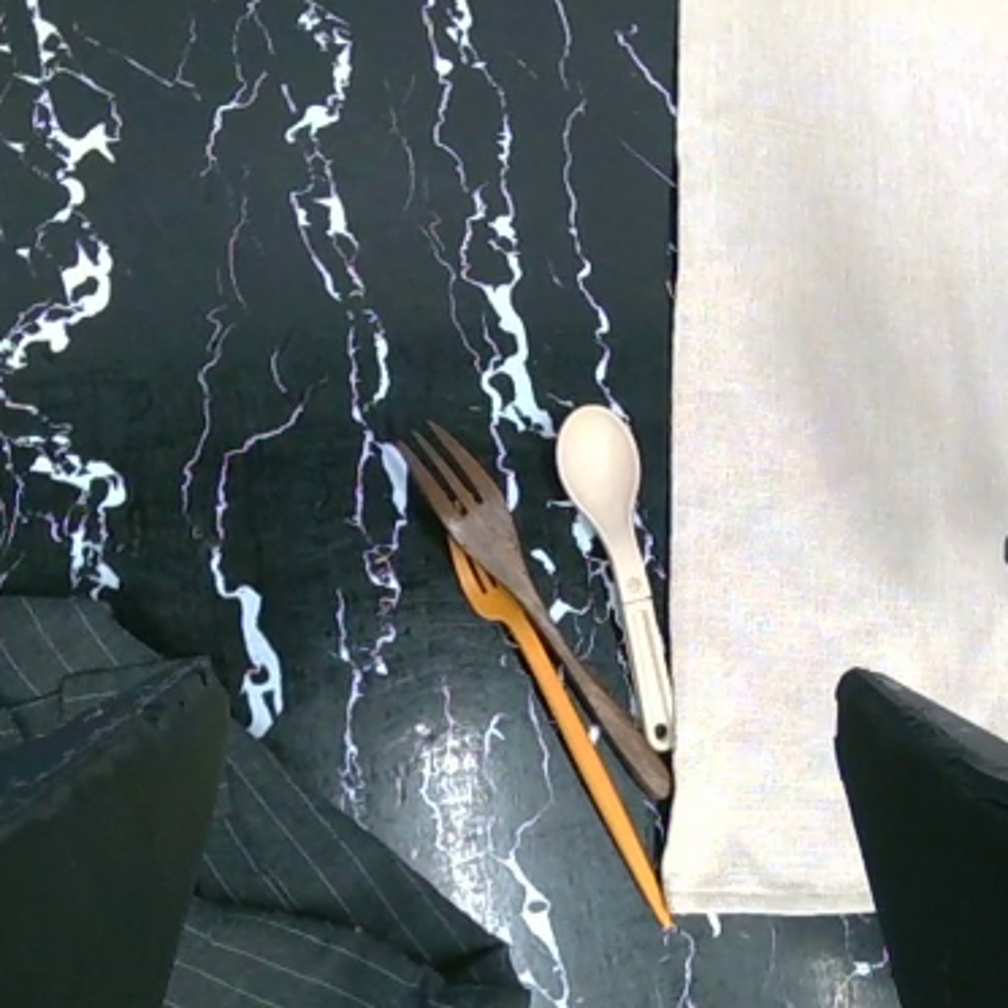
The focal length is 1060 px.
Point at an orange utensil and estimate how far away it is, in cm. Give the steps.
Location: (489, 600)
Endpoints: (462, 548), (659, 882)
Apparent size = sqrt((659 - 462)**2 + (882 - 548)**2) = 388 px
Real size ~ 14.6 cm
Distance = focal length * real size / apparent size = 1060 * 14.6 / 388 = 39.9 cm
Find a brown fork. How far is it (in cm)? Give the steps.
Location: (467, 502)
Endpoints: (420, 435), (671, 787)
Apparent size = sqrt((671 - 420)**2 + (787 - 435)**2) = 432 px
Real size ~ 16.4 cm
Distance = focal length * real size / apparent size = 1060 * 16.4 / 432 = 40.2 cm
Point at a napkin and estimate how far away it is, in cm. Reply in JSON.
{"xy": [990, 126], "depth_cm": 49.5}
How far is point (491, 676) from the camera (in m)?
0.391
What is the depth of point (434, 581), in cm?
39.0
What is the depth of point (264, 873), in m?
0.342
